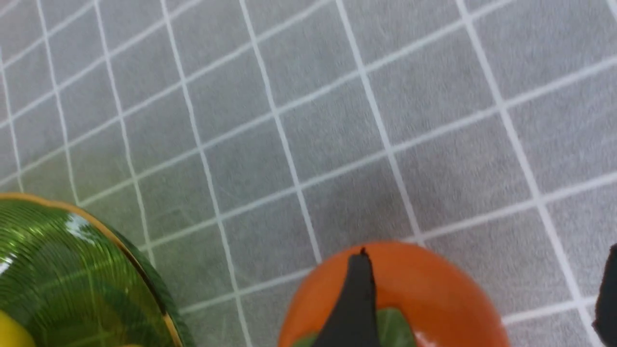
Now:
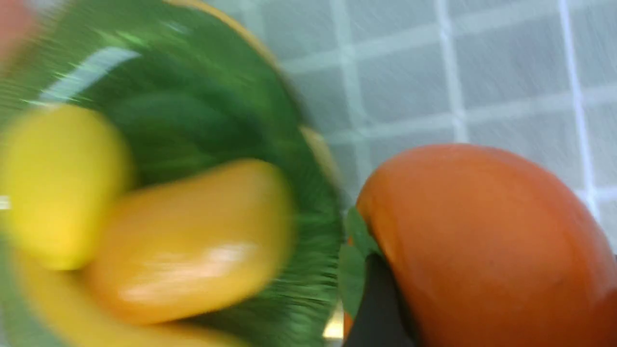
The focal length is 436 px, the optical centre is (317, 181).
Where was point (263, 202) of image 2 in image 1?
out of view
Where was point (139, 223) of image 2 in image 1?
out of view
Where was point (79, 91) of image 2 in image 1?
out of view
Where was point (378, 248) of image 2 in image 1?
moved
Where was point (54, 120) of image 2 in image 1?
out of view
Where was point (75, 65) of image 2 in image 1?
out of view
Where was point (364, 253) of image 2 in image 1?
moved
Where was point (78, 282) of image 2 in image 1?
out of view
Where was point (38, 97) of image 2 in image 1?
out of view
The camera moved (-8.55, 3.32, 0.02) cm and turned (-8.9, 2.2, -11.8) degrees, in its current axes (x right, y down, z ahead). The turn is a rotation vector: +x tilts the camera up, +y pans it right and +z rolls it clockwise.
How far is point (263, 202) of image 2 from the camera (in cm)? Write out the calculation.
In image 1: out of view, so can't triangulate
Depth ≈ 20.4 cm
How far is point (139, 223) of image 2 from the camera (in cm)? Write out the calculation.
In image 1: out of view, so can't triangulate
Depth ≈ 21.0 cm
